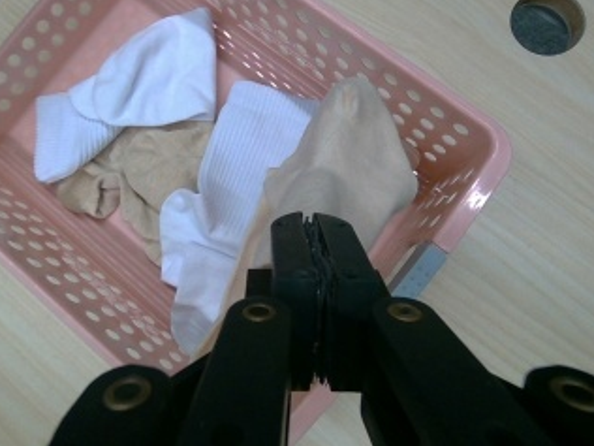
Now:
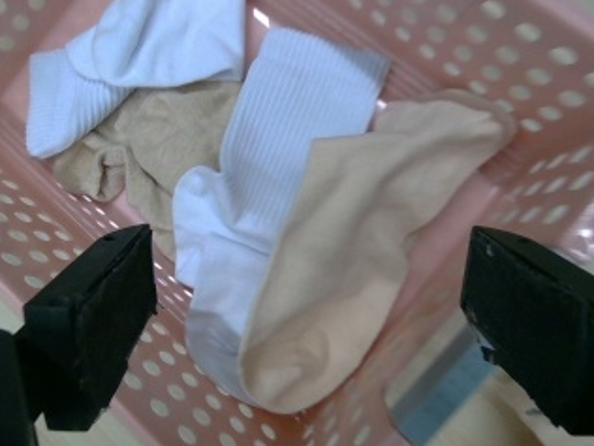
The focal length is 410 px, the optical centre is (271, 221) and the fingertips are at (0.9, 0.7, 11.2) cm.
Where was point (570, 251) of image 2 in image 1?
[439, 245]
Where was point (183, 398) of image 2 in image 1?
[172, 369]
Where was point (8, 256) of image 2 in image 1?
[31, 260]
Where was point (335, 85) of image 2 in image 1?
[287, 125]
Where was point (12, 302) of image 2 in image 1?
[39, 294]
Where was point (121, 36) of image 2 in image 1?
[117, 86]
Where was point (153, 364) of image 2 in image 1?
[147, 344]
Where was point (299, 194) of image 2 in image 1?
[259, 210]
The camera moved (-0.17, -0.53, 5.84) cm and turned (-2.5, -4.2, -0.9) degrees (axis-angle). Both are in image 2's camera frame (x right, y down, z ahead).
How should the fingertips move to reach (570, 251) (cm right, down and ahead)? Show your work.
Match in image 1: (439, 245)
Lens distortion: small
Corrected for the turn = (439, 245) rotated by (2.5, 4.2, 0.9) degrees = (475, 231)
Shift in x = 475 - 570 = -95 px
Pixels from centre = 475 - 271 = 204 px
Depth = (focal length × move right - pixels from centre × move ahead) / shift = (410 × (-0.17) - 204 × 5.84) / (-95) = (-69.7 - 1191.36) / (-95) = -1261.06 / (-95) = 13.3 cm
Right of the camera = (x - centre x) × depth / focal length = (570 - 271) × 13.3 / 410 = 9.7 cm
Down from the camera = (y - centre y) × depth / focal length = (251 - 221) × 13.3 / 410 = 1.0 cm
Offset = (right, down, depth) - fingertips = (9.7, 1.0, 13.3) - (0.9, 0.7, 11.2) = (8.8, 0.3, 2.1) cm
Between the fingers? no
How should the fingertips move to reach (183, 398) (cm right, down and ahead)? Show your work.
Match in image 1: (172, 369)
Lens distortion: small
Corrected for the turn = (172, 369) rotated by (2.5, 4.2, 0.9) degrees = (202, 346)
Shift in y = 346 - 398 = -52 px
Pixels from centre = 346 - 221 = 125 px
Depth = (focal length × move down - pixels from centre × move ahead) / shift = (410 × (-0.53) - 125 × 5.84) / (-52) = (-217.3 - 730) / (-52) = -947.3 / (-52) = 18.2 cm
Right of the camera = (x - centre x) × depth / focal length = (183 - 271) × 18.2 / 410 = -3.9 cm
Down from the camera = (y - centre y) × depth / focal length = (398 - 221) × 18.2 / 410 = 7.9 cm
Offset = (right, down, depth) - fingertips = (-3.9, 7.9, 18.2) - (0.9, 0.7, 11.2) = (-4.8, 7.2, 7.0) cm
Between the fingers? no
